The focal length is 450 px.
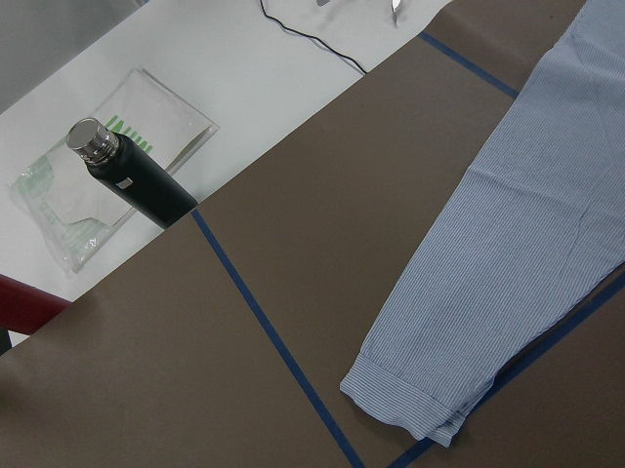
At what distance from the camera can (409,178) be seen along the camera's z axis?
54.1 centimetres

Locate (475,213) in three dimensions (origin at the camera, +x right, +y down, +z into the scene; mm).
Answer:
(178, -26, 499)

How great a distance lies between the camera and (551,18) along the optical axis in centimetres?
57.9

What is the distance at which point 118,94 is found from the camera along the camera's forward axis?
94.3 cm

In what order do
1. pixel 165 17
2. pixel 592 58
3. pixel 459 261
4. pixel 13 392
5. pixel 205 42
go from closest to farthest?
pixel 459 261 < pixel 592 58 < pixel 13 392 < pixel 205 42 < pixel 165 17

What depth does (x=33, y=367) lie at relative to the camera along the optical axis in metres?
0.587

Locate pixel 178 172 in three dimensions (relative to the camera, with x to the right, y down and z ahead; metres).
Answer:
(-0.239, -0.115, 0.804)

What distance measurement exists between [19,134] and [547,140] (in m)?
1.038

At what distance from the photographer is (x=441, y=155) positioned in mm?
542

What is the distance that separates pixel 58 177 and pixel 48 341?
0.411m

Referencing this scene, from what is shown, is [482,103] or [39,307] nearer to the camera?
[482,103]

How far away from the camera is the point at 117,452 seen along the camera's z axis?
0.505 meters

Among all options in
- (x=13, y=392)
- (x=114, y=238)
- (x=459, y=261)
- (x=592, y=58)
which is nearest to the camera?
(x=459, y=261)

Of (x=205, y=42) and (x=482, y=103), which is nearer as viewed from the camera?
(x=482, y=103)

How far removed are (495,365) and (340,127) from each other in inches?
13.71

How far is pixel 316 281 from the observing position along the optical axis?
52.2 cm

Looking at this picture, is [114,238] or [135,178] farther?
[114,238]

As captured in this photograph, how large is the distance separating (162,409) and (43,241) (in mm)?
486

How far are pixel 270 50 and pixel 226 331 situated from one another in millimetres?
579

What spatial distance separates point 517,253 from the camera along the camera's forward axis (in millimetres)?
467

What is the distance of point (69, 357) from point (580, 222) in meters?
0.617

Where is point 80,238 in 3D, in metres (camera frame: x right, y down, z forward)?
(-0.409, 0.003, 0.799)

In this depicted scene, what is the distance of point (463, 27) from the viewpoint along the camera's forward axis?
61.2cm
